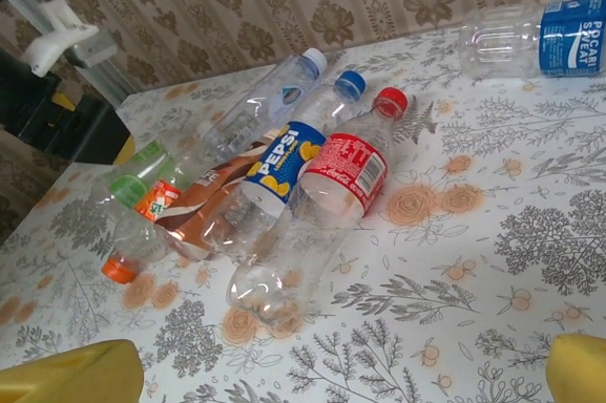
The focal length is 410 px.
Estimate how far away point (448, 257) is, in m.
0.31
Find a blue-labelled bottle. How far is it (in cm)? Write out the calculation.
Position in the image: (575, 37)
Opposite edges: (561, 0), (570, 76)
Apparent span = √((570 - 561)² + (76 - 0)²) = 77 px
True span ≈ 6.3 cm
Distance from the camera = focal length × true span / apparent span = 410 × 6.3 / 77 = 33.5 cm
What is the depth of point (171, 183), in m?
0.42
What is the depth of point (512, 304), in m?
0.27
